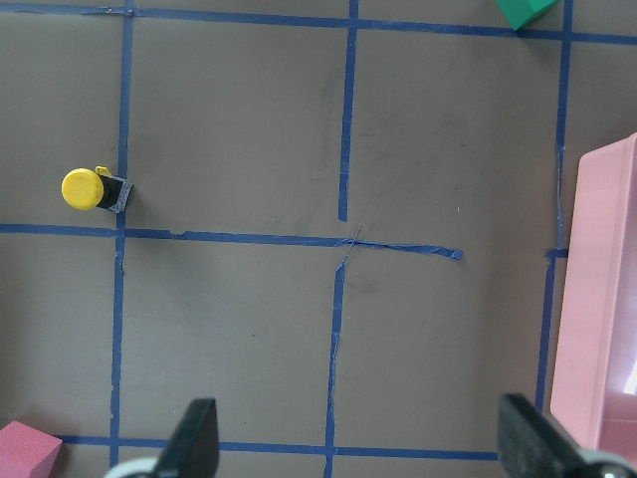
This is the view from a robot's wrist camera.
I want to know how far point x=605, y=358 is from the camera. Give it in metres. 0.423
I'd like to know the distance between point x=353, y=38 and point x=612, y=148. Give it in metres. 0.282
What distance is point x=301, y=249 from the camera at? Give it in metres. 0.508
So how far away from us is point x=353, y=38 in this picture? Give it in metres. 0.495
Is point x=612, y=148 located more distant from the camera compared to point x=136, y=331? no
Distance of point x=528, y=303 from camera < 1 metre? yes
